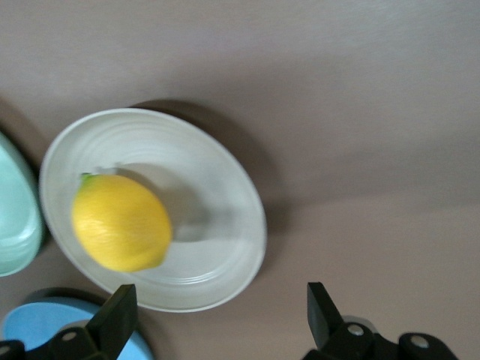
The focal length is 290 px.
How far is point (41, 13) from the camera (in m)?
0.209
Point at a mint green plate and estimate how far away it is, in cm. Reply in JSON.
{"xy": [22, 230], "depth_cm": 29.0}
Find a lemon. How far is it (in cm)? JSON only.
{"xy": [121, 221], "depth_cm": 21.9}
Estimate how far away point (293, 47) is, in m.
0.191
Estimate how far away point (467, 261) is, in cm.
23.3
